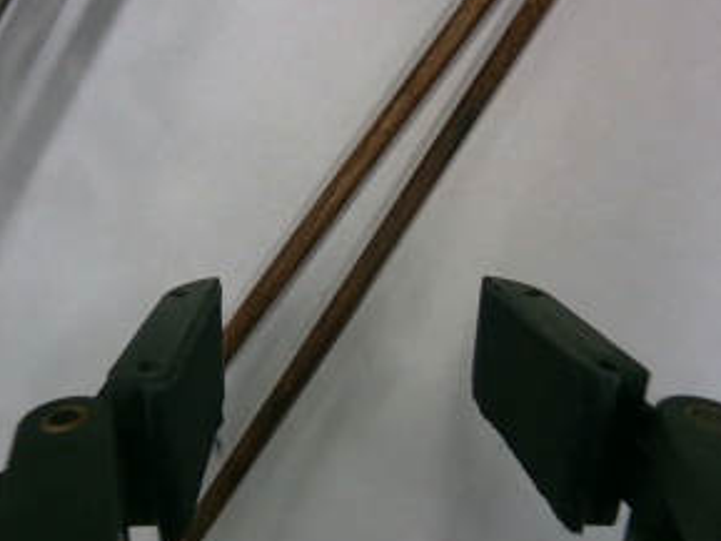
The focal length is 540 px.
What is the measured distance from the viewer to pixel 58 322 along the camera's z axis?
12.4 centimetres

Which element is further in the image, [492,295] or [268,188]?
[268,188]

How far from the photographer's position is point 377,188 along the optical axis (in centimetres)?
13.3

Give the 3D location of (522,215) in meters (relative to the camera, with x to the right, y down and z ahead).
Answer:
(0.039, -0.013, 0.136)

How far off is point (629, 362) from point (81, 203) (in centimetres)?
11.9

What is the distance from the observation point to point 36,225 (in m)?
0.124

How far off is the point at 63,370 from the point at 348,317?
0.070 meters

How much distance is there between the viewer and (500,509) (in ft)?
0.431

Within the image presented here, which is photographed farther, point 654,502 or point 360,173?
point 360,173

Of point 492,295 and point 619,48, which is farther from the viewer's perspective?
point 619,48

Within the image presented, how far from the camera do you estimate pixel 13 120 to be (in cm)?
12.5

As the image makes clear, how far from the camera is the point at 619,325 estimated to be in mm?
137

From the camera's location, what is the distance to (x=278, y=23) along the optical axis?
13.4 centimetres

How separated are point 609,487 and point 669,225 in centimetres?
8.7

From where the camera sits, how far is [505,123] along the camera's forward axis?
0.137 m

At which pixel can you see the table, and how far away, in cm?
(652, 140), 14.1 cm

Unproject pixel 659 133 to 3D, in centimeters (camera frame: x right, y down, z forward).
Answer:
(7.3, -3.4, 14.1)

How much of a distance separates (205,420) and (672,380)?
113mm
